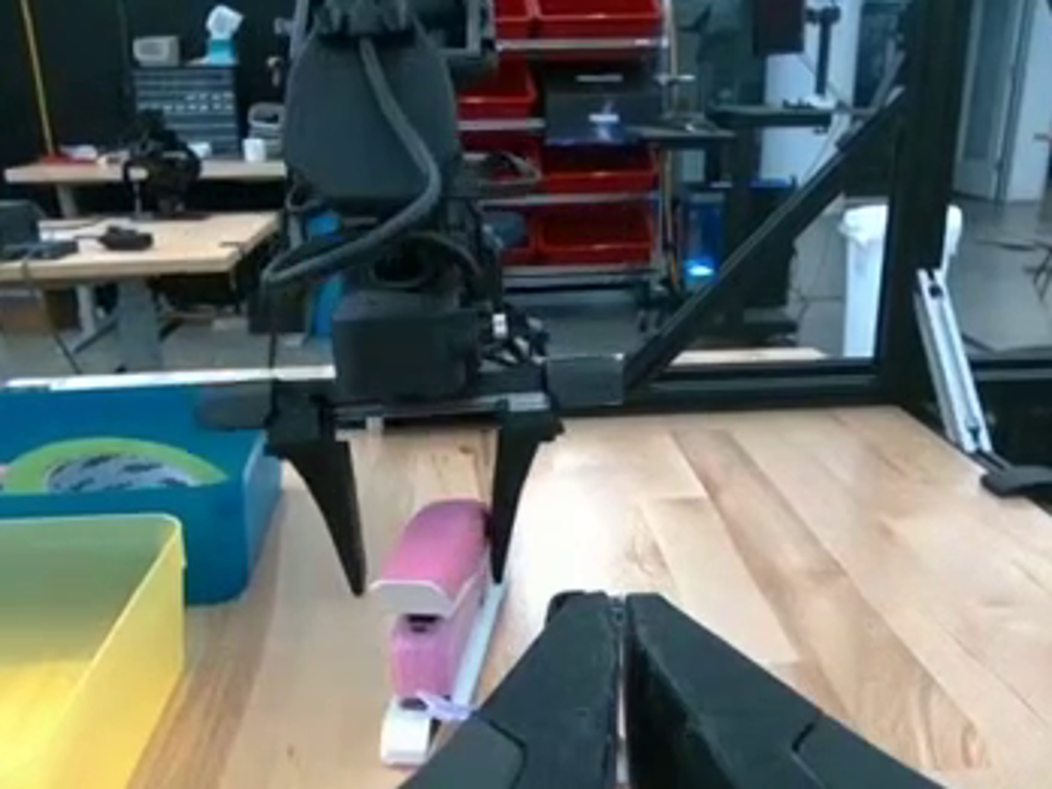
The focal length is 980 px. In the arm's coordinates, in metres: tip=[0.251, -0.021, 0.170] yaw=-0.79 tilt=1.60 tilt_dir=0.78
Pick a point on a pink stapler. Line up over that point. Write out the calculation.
Pink stapler: pixel (436, 587)
Where the gripper would land: below the picture
Offset right in the picture ~ -0.046 m
Offset up in the picture ~ 0.213 m
Picture right, in the arm's axes = (cos(yaw), sin(yaw)) = (cos(-0.79), sin(-0.79)) = (0.704, -0.710)
Picture up, in the arm's axes = (-sin(yaw), cos(yaw)) = (0.710, 0.704)
Move = offset right * picture right + offset up * picture up = -0.046 * (0.704, -0.710) + 0.213 * (0.710, 0.704) = (0.119, 0.183) m
Goal = tip + move = (0.251, -0.021) + (0.119, 0.183) = (0.370, 0.162) m
Distance to move = sqrt(0.119**2 + 0.183**2) = 0.218 m
Lined up before the move (within 0.02 m)? 0.218 >= 0.02, so no
